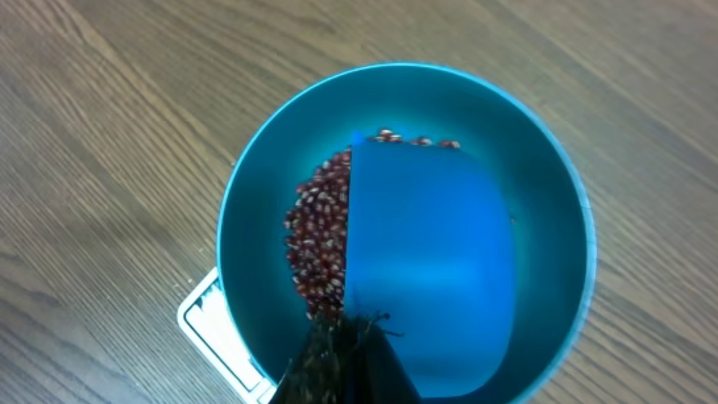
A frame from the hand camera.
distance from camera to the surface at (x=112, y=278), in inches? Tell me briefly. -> The surface at (x=112, y=278) appears at a camera distance of 12.1 inches.
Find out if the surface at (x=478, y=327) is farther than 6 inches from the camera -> No
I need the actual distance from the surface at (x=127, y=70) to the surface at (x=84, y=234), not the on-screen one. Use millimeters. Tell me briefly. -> The distance of the surface at (x=127, y=70) from the surface at (x=84, y=234) is about 127 millimeters.
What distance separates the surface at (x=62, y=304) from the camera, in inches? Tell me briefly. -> The depth of the surface at (x=62, y=304) is 12.1 inches.
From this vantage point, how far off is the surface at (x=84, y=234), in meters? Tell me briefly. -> In camera coordinates, the surface at (x=84, y=234) has a depth of 0.311 meters.
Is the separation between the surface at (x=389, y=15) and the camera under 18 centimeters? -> No
